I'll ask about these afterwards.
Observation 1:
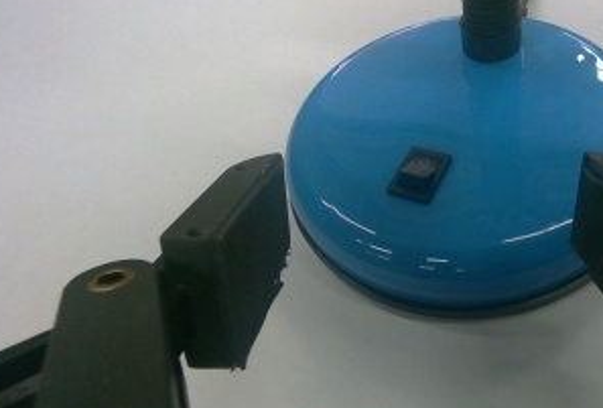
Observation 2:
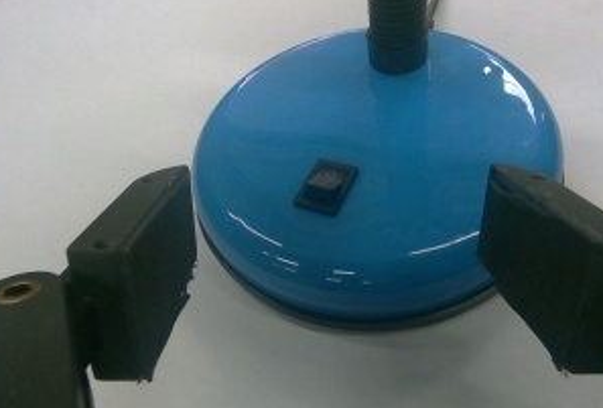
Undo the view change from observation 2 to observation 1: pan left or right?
Right.

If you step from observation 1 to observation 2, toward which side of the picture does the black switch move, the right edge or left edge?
Left edge.

